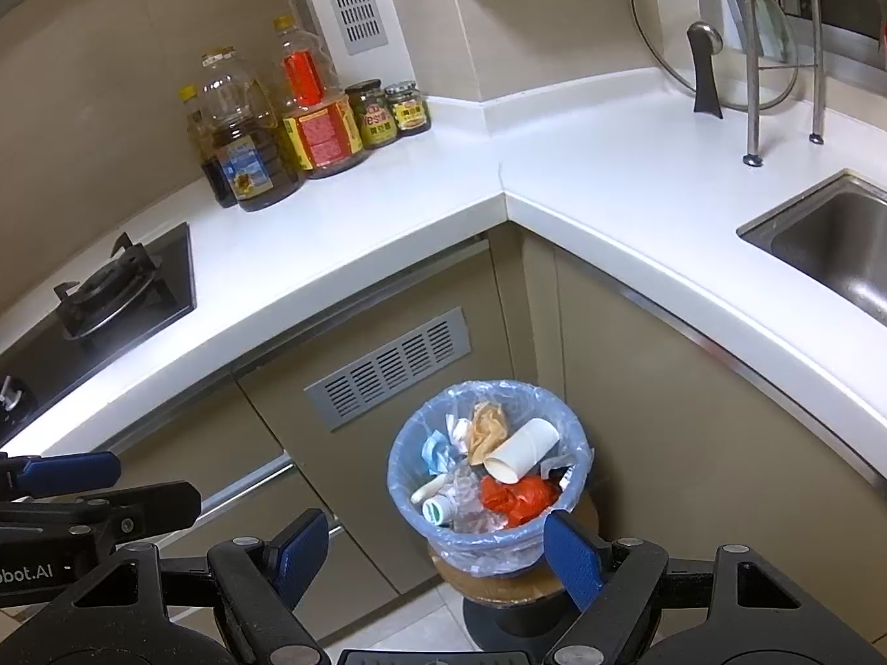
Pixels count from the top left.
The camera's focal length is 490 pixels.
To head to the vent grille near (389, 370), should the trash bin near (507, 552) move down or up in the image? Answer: up
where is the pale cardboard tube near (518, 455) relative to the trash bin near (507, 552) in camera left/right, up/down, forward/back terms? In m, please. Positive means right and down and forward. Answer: 0.020, -0.099, 0.061
